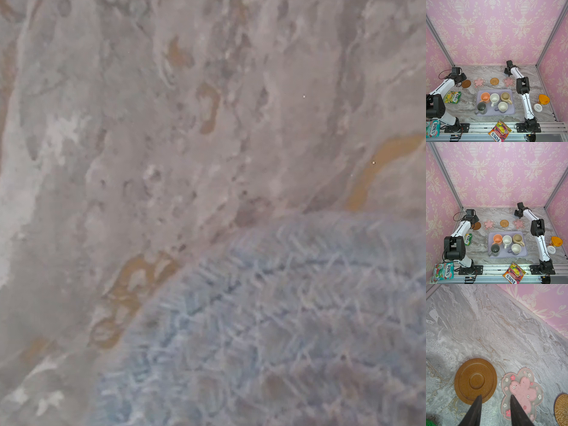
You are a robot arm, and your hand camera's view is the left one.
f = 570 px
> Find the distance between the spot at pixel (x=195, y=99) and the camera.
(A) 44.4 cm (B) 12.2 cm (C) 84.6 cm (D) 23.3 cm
B
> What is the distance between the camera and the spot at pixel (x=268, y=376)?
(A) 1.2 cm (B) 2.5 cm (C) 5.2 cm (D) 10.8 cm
D
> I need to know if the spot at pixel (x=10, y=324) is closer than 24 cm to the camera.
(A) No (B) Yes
B
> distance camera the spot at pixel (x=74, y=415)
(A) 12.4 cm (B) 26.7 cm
A
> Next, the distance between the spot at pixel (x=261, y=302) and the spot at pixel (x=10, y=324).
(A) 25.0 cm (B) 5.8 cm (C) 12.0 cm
B
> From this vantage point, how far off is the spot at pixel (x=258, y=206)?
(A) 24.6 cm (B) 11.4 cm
B
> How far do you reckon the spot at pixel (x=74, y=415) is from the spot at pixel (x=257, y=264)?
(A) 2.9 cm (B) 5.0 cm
B
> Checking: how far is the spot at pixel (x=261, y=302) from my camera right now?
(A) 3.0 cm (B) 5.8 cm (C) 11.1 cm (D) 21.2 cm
C
